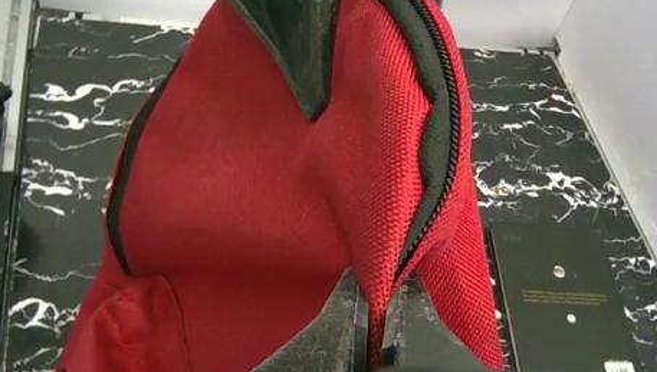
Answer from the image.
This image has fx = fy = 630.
Query: Please tell me the depth of point x=593, y=213 as seen from the camera.
Result: about 76.7 centimeters
Query: what depth is point x=128, y=40 at
Result: about 77.5 centimeters
Query: How far does point x=626, y=313 sit from point x=380, y=336?
Result: about 67.8 centimeters
Query: What's the depth of point x=587, y=55 in this frame?
Result: about 90.6 centimeters
